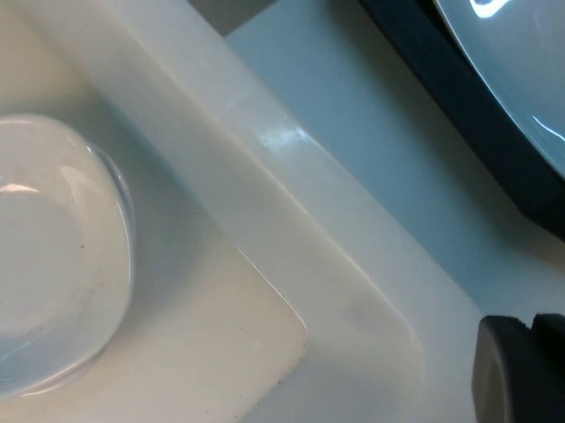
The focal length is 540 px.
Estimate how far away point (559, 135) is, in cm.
31.2
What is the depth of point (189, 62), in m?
0.156
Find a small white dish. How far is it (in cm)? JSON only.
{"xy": [34, 233], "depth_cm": 28.1}
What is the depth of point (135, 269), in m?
0.275
